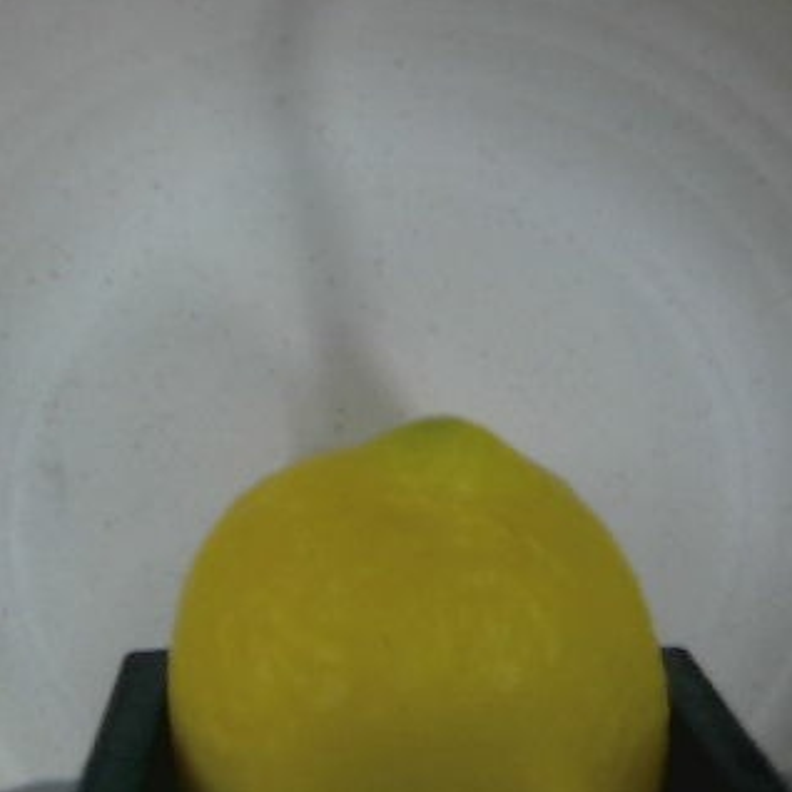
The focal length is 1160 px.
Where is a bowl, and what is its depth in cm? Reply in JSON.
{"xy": [310, 153], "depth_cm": 16.7}
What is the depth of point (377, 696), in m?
0.128
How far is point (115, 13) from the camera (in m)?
0.148
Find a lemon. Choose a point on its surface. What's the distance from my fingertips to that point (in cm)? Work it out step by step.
Where the fingertips would meet: at (404, 706), depth ≈ 16.0 cm
Lemon: at (422, 693), depth ≈ 12.7 cm
Ahead = object depth - fingertip depth = 12.7 - 16.0 = -3.3 cm
Right of the fingertips ≈ 0.0 cm
Down from the fingertips ≈ -1.3 cm
Total distance = √(ahead² + right² + down²) = √((-3.3)² + 0.0² + (-1.3)²) = 3.5 cm
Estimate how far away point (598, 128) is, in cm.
16.5
